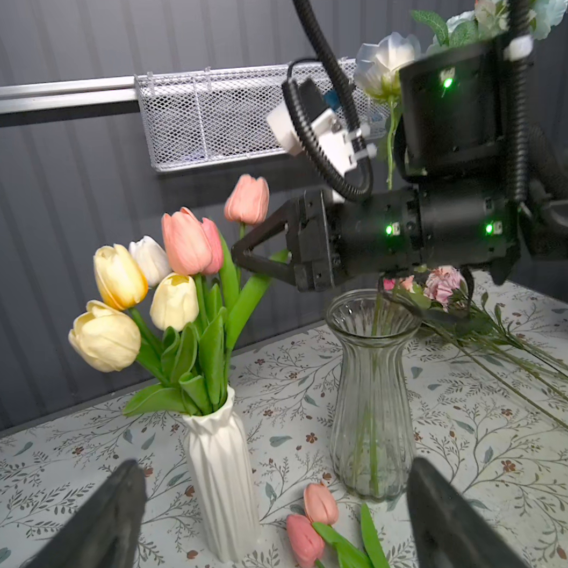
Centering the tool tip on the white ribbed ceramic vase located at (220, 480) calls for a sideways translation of 4.8 cm left.
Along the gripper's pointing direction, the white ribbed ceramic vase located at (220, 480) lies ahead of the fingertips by 15.8 cm.
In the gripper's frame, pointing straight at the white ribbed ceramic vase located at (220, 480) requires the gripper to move down.
